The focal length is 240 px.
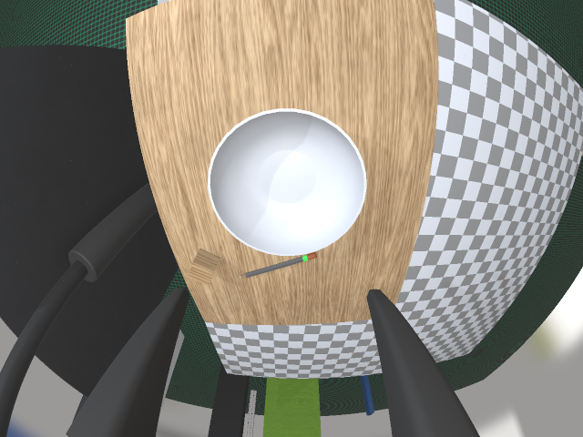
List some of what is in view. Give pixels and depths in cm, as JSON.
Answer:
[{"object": "pencil", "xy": [280, 265], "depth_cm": 35.4}, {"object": "block", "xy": [203, 267], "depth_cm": 32.3}, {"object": "bowl", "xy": [287, 182], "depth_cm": 29.1}]

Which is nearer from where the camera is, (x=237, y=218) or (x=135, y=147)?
(x=237, y=218)

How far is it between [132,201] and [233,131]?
508 mm

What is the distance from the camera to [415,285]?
1.287 feet

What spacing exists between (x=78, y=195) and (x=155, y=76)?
411 mm

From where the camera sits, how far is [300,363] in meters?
0.54

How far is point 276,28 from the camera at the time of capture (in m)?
0.20

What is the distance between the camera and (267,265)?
0.36 meters

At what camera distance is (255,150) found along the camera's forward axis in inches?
10.55

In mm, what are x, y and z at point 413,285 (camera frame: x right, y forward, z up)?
(228, 392, -126)

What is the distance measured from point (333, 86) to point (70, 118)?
0.57 meters

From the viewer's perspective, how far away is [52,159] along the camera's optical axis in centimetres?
31.0

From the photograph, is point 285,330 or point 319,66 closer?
point 319,66

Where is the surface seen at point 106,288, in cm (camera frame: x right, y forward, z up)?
(-52.6, 50.7, -19.8)

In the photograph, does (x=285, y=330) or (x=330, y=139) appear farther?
(x=285, y=330)

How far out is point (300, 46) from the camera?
213 mm

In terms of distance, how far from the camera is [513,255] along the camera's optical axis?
1.195 feet

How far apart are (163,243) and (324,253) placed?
77.7cm
